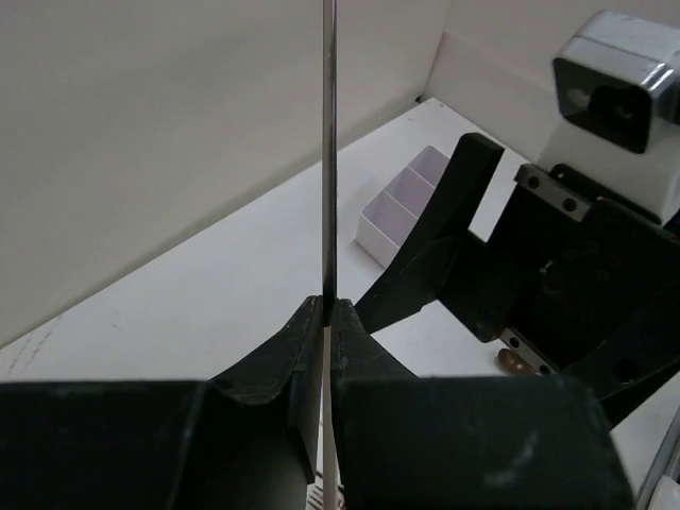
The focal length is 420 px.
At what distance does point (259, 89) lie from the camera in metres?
0.576

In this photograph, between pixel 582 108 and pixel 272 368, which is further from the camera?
pixel 582 108

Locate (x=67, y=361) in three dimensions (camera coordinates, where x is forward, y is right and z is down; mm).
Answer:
(537, -360, 132)

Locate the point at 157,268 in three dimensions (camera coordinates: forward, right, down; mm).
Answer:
(628, -281, 11)

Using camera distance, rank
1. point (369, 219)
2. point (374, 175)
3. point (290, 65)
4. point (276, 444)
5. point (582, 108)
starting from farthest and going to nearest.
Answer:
point (374, 175) → point (369, 219) → point (290, 65) → point (582, 108) → point (276, 444)

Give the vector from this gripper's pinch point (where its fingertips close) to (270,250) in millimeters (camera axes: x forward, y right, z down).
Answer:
(522, -111, -33)

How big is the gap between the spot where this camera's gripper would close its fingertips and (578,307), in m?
0.121

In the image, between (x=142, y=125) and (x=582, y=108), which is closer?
(x=582, y=108)

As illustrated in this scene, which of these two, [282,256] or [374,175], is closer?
[282,256]

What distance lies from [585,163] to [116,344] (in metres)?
0.580

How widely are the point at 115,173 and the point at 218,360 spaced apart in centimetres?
27.0

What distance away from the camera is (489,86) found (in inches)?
33.57

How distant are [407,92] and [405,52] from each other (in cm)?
12.6

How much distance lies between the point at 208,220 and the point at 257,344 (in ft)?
0.777

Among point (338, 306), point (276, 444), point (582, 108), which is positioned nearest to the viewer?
point (276, 444)

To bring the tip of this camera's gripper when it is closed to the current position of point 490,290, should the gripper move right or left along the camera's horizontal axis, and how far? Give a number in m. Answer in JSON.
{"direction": "right", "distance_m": 0.084}

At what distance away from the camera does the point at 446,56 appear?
88.1 cm

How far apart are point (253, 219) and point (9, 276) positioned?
33.8cm

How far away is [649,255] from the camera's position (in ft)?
0.528

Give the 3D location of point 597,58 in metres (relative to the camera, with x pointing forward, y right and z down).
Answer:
(0.147, 0.091, -0.072)

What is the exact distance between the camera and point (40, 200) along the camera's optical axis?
1.453ft

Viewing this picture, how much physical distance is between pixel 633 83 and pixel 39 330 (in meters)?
0.672

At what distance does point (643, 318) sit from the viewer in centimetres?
14.8

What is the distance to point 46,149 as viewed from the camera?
0.410 m

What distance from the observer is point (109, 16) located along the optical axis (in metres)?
0.374

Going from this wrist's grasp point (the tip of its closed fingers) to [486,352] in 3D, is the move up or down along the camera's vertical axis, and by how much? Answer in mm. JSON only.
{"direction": "down", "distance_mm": 119}

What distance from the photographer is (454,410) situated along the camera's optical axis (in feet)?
0.105
